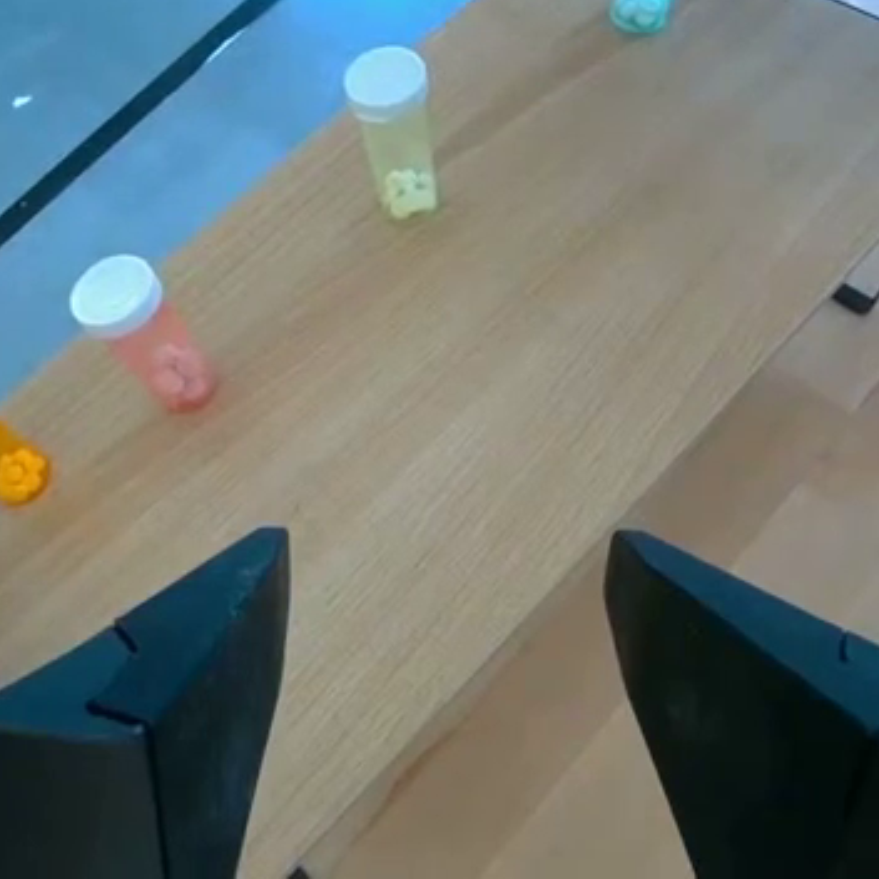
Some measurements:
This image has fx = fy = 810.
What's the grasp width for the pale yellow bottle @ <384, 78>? Around 2.3 cm across.
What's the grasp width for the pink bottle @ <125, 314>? Around 2.3 cm across.
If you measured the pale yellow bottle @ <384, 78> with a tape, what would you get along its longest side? Roughly 6.1 cm.
